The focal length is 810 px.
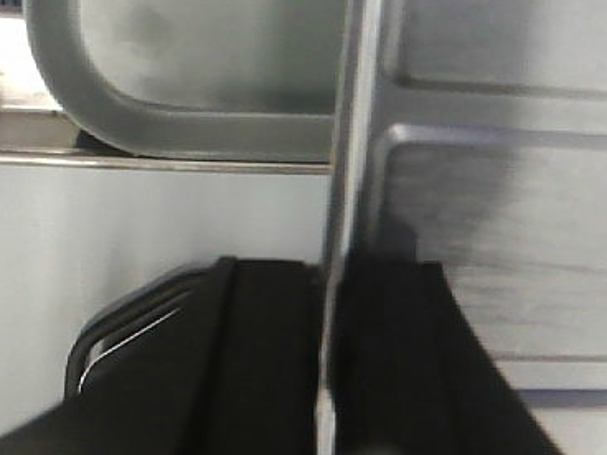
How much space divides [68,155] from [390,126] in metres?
0.13

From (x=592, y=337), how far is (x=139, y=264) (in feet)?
2.96

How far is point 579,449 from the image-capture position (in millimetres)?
153

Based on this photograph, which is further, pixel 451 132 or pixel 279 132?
pixel 279 132

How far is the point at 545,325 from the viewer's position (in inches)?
5.54

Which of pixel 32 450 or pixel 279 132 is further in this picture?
pixel 279 132

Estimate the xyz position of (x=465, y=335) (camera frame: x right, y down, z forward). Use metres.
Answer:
(0.019, 0.013, 0.099)

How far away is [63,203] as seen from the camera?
0.99 meters

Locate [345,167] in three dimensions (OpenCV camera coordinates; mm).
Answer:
(6, -9, 125)

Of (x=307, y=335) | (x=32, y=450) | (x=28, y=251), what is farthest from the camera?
(x=28, y=251)

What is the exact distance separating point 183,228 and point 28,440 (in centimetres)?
90.2

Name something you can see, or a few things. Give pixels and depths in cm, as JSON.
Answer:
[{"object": "silver tray", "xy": [596, 30], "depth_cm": 12.2}]

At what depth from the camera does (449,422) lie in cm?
8.1

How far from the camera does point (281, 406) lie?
0.09 metres

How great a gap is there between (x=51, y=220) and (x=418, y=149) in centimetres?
91.7

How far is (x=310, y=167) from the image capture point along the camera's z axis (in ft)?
0.75

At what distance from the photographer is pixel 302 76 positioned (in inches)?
9.38

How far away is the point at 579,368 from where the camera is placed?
0.14 m
